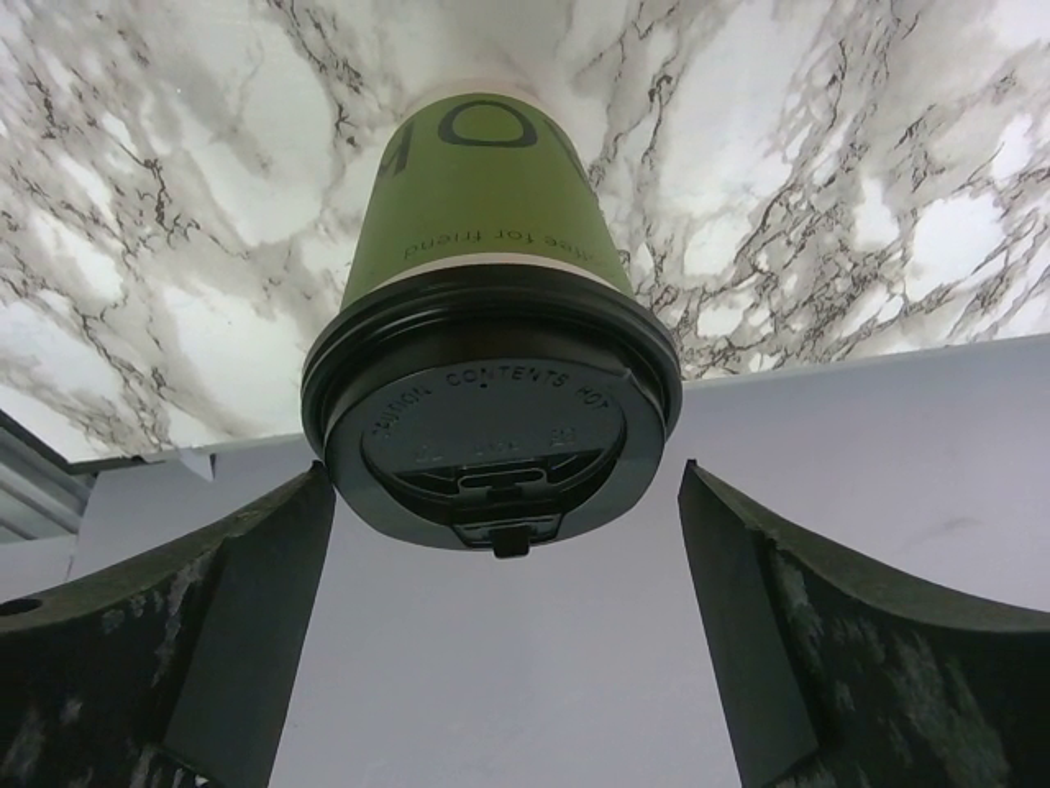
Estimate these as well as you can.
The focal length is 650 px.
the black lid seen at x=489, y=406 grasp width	8 centimeters
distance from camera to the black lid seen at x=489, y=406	13 centimeters
